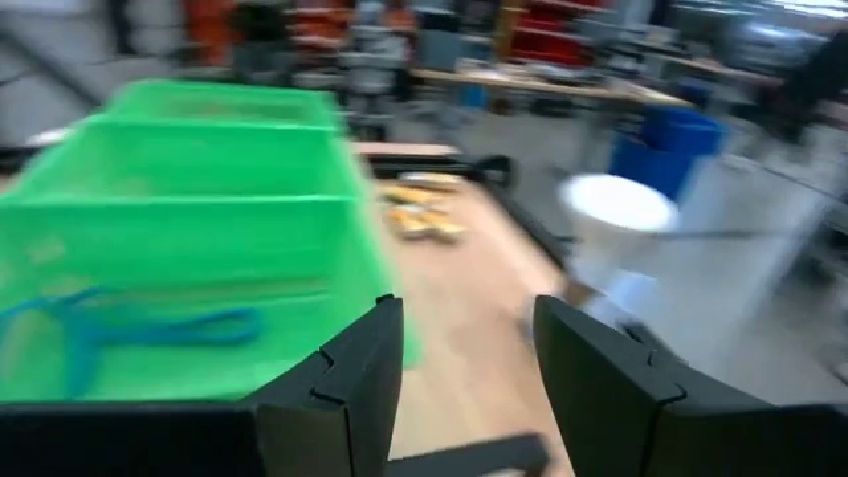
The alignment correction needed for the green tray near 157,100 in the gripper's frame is 23 cm to the left and 4 cm up.
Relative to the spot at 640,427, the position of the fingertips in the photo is higher.
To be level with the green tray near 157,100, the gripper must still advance 26 cm.
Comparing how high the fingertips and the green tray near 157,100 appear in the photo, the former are lower.
